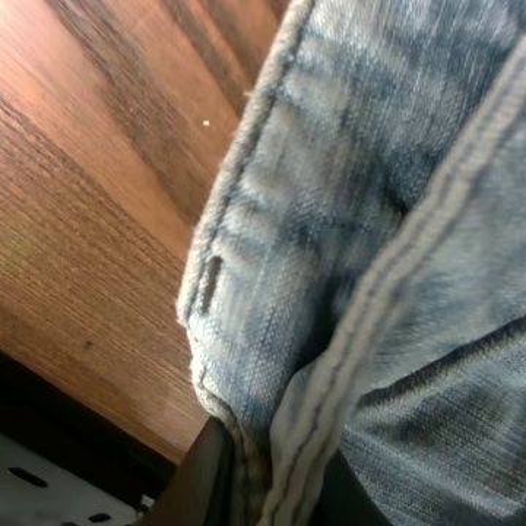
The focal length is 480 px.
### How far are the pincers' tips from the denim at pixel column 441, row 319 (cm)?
6.8 cm

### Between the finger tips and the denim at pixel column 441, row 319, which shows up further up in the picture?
the denim at pixel column 441, row 319

